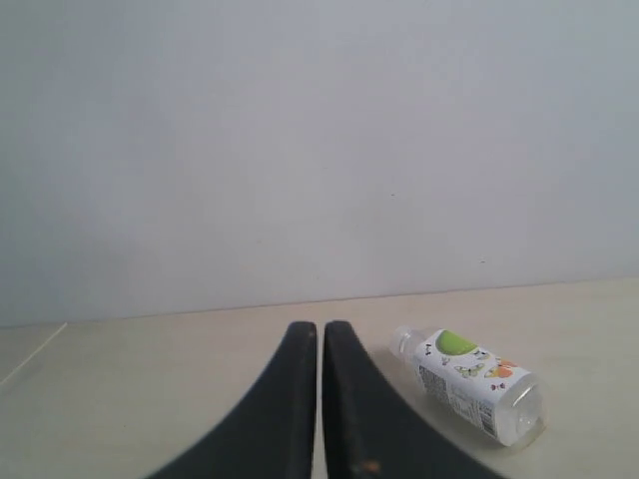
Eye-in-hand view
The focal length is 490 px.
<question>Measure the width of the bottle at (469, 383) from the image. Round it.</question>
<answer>Best guess: 7 cm.</answer>
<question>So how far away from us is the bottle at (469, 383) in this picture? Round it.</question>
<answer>About 47 cm.</answer>
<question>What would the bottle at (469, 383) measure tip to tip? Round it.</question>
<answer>I make the bottle at (469, 383) about 18 cm.</answer>
